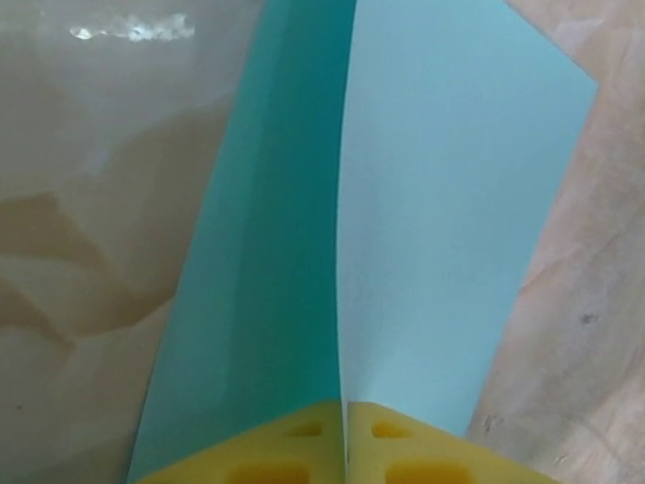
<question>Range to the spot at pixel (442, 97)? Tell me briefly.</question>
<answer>100 mm from the camera.</answer>
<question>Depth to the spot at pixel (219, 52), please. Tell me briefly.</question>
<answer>The camera is 70 mm from the spot at pixel (219, 52).</answer>
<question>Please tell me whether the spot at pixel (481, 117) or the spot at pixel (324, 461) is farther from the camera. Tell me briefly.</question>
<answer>That would be the spot at pixel (481, 117).</answer>
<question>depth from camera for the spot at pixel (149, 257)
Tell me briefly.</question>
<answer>Estimated at 75 mm.</answer>
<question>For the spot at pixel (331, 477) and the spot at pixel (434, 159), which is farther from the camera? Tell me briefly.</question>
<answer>The spot at pixel (434, 159), it's more distant.</answer>
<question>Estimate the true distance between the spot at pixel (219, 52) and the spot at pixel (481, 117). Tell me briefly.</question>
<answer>Around 59 mm.</answer>
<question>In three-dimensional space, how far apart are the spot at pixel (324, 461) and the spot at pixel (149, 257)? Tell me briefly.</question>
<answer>About 34 mm.</answer>
